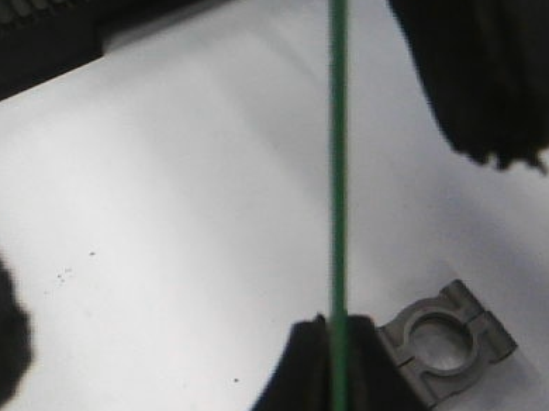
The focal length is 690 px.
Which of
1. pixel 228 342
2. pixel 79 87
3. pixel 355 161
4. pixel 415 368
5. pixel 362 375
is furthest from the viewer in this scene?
pixel 79 87

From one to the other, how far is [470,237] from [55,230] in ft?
0.641

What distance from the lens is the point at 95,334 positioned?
307 mm

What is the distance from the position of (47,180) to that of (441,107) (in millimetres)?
291

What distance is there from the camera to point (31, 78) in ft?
1.267

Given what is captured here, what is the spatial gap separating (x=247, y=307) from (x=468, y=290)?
97mm

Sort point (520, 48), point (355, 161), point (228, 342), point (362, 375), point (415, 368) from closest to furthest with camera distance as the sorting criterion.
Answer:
point (520, 48) → point (362, 375) → point (415, 368) → point (228, 342) → point (355, 161)

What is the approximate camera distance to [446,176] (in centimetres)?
34.0

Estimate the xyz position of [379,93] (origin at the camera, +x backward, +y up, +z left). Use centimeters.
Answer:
(-37.2, 6.1, -5.7)

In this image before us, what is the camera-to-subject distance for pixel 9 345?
0.074 meters

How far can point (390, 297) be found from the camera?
30.7cm

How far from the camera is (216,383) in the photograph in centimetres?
29.2

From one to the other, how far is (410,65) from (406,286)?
136 mm

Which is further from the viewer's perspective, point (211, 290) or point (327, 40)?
point (327, 40)

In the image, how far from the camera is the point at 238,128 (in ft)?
1.195

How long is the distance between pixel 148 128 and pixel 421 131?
143mm

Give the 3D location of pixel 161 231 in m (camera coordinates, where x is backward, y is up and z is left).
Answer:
(-0.333, -0.012, 0.053)

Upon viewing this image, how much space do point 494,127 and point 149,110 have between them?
0.309 metres

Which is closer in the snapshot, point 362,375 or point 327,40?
point 362,375

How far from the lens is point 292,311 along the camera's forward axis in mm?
307

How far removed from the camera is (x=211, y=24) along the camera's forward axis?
0.408 meters

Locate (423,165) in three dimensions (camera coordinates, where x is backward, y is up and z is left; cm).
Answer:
(-34.4, 2.0, -7.5)

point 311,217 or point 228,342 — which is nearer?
point 228,342
